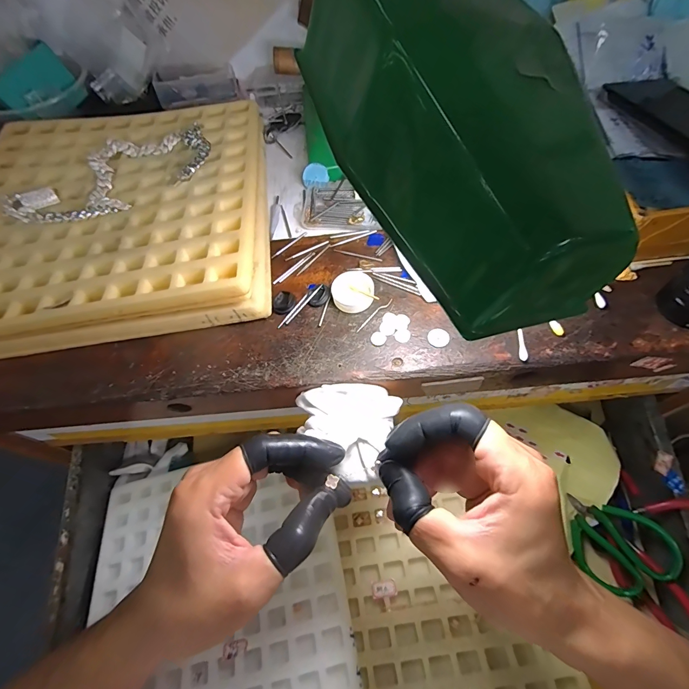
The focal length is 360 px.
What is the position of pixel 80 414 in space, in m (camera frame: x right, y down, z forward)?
(-0.206, 0.055, 0.282)

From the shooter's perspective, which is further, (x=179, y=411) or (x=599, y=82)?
(x=599, y=82)

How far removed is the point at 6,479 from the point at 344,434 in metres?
1.705

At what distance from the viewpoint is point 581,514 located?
0.386 m

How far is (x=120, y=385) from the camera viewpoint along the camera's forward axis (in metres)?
0.267

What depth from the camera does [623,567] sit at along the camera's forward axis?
15.09 inches

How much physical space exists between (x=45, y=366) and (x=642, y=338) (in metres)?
0.440

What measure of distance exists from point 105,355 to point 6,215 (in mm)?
159

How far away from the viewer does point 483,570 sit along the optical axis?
17.4cm

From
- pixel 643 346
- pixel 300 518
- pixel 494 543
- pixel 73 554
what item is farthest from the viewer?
pixel 73 554

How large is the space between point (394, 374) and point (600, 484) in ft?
1.002

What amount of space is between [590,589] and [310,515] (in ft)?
0.522

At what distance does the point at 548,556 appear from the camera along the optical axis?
0.175 meters

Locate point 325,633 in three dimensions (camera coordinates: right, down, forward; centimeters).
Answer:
(-1.6, 25.5, 31.8)

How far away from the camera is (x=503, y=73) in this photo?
0.110m

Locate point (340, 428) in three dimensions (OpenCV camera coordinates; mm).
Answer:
(-3, 56, 241)

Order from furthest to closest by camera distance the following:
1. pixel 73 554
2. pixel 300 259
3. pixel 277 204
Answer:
pixel 73 554, pixel 277 204, pixel 300 259

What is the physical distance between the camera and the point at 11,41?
0.353 meters

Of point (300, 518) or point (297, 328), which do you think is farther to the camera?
point (297, 328)

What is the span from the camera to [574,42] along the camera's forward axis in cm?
32.9

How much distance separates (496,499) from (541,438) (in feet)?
0.898

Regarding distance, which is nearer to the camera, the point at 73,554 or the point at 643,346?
the point at 643,346

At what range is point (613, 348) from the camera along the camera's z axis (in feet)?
0.813
